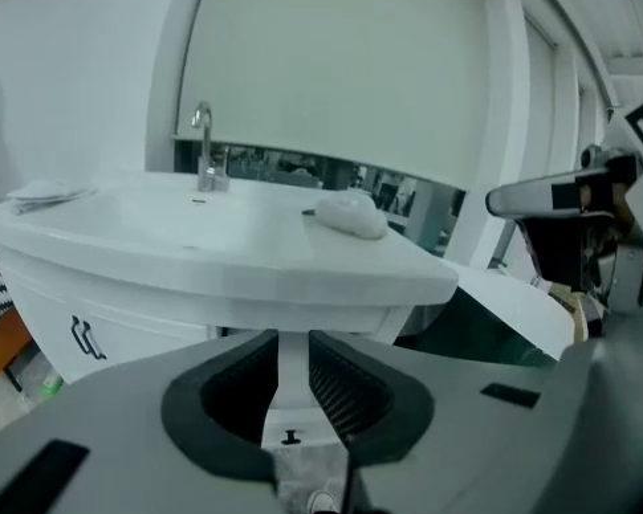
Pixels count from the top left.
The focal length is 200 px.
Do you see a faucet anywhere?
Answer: yes
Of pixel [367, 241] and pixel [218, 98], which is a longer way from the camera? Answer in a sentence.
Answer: Pixel [218, 98] is further.
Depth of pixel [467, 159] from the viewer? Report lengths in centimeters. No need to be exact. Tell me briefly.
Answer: Somewhere near 90 cm.
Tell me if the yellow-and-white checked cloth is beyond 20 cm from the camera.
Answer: I'd need a view that shows the yellow-and-white checked cloth, and this one doesn't.
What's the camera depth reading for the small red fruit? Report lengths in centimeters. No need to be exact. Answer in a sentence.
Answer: I can't find the small red fruit in this picture.
